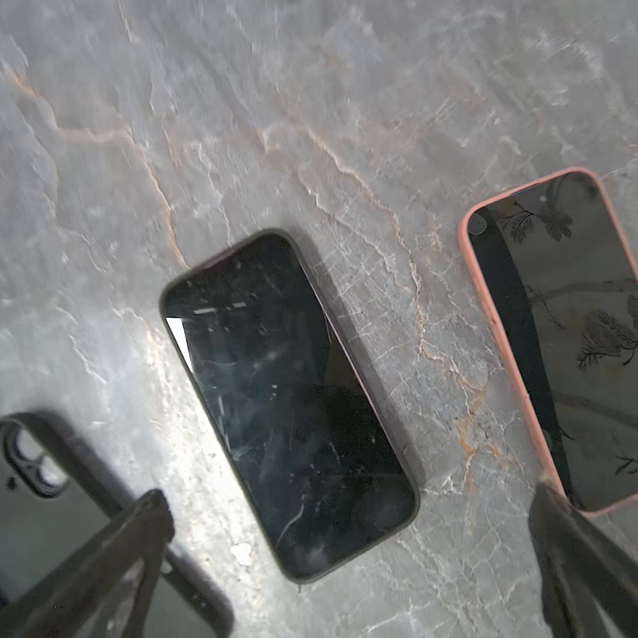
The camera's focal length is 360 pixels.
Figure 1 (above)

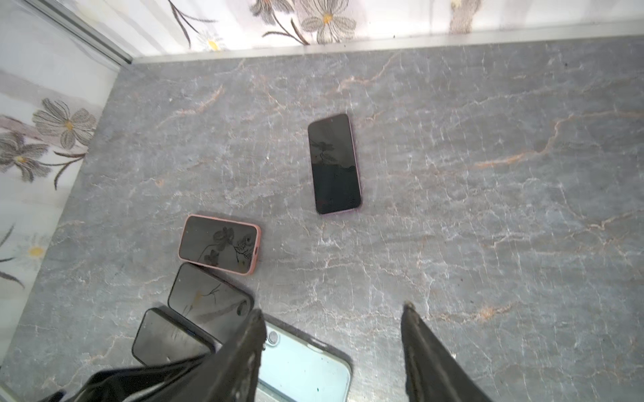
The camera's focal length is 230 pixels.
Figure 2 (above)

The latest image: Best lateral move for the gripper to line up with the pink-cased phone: left.
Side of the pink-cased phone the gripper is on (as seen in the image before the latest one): left
